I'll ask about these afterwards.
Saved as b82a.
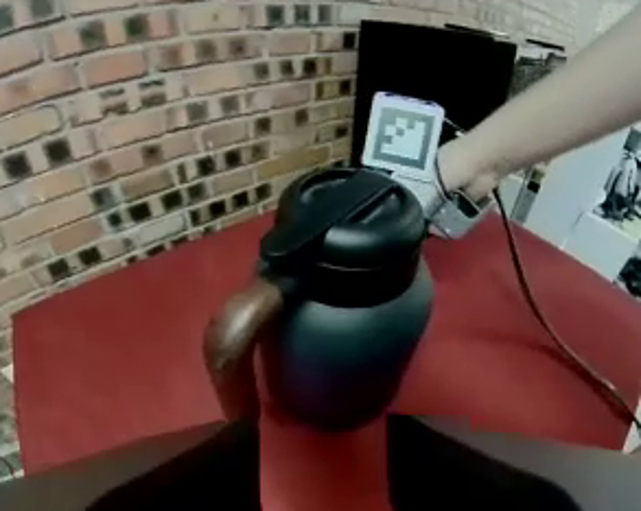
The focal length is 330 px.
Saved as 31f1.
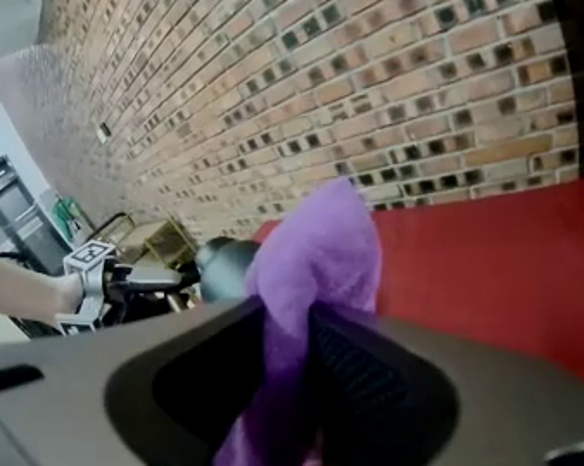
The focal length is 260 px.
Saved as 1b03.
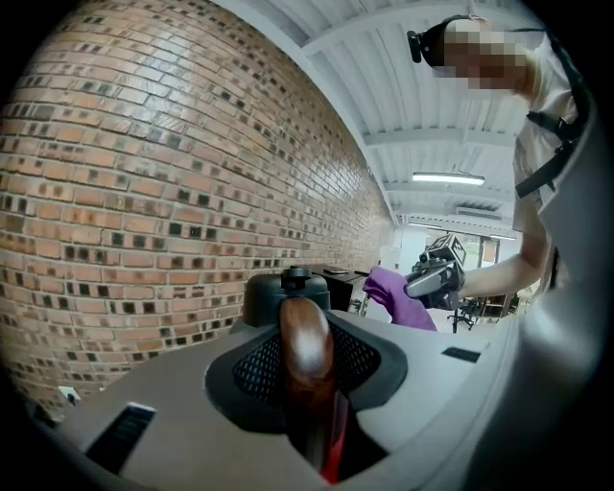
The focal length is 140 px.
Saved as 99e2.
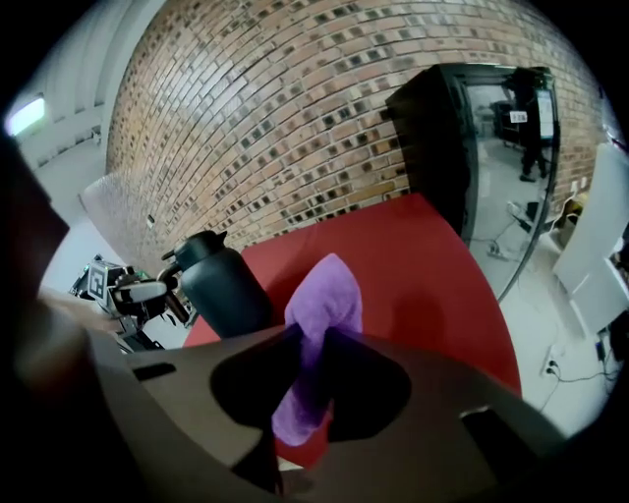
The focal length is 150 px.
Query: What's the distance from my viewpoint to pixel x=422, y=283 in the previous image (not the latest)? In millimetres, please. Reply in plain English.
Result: Estimated at 204 mm.
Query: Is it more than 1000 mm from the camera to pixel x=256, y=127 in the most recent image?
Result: No.
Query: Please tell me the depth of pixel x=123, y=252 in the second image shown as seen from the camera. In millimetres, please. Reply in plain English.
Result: It's 1991 mm away.
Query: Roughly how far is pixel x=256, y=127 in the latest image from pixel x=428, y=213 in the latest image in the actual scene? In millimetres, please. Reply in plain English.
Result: The distance is about 751 mm.
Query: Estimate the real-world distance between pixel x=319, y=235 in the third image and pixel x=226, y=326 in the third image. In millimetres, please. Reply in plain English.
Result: It's about 870 mm.
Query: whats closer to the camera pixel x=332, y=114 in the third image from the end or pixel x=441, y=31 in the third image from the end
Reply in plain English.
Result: It's pixel x=441, y=31 in the third image from the end.
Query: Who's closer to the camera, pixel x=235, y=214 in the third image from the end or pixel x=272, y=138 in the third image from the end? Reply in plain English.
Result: Pixel x=272, y=138 in the third image from the end is the nearer one.
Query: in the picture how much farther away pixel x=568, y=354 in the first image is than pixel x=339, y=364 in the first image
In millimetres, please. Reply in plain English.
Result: Just about 146 mm.
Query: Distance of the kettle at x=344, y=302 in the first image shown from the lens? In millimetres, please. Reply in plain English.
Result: About 190 mm from the camera.
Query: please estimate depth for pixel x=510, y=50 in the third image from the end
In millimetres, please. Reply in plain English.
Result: Its depth is about 370 mm.
